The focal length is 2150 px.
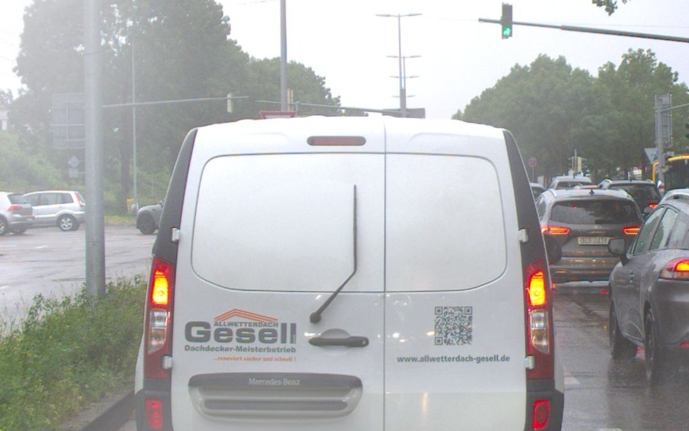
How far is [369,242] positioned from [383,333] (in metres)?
0.35

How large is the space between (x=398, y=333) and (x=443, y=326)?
18 centimetres

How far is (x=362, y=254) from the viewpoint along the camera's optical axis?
27.3ft

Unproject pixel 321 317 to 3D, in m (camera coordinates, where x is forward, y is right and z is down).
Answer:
(8.27, -0.09, 0.39)

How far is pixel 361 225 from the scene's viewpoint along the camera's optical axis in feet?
27.4

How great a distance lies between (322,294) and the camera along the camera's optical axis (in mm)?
8303

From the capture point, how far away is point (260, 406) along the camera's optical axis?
27.3ft

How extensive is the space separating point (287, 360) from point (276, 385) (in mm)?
104

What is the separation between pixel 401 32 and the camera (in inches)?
326

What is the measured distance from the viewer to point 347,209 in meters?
8.35

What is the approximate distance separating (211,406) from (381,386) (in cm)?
67

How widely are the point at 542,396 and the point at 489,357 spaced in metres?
0.26

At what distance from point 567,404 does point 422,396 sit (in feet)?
1.85

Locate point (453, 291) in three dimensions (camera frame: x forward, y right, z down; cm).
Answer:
(831, 42, 29)

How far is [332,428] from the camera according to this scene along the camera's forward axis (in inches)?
325

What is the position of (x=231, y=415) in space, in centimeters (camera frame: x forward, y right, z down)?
(834, -44, 77)

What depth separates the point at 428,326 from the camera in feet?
27.2

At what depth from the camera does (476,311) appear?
8.30 m
